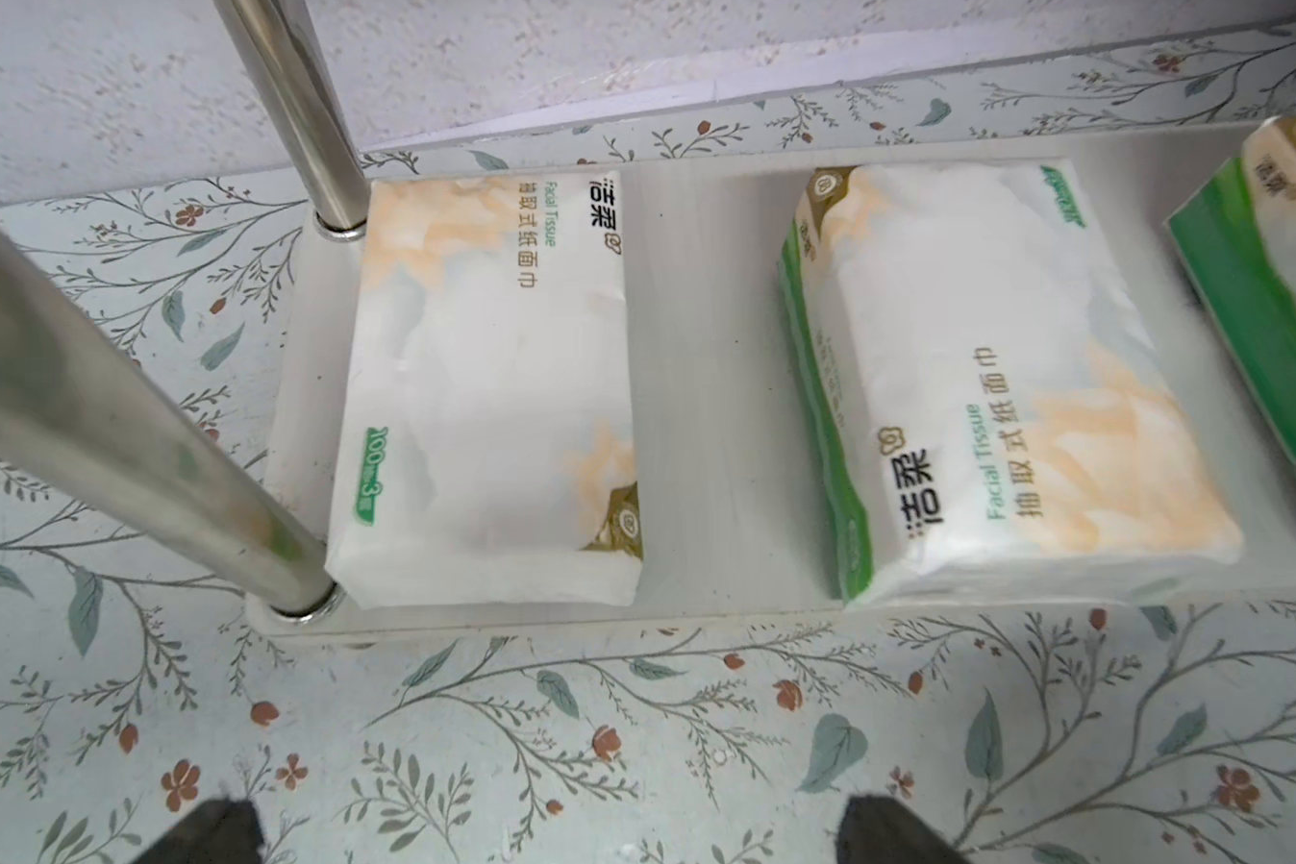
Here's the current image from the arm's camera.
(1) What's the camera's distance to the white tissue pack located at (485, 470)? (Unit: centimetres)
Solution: Approximately 16.9 centimetres
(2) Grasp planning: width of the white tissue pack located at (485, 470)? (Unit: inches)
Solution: Approximately 3.2 inches
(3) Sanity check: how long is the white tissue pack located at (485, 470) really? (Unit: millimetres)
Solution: Approximately 132 millimetres
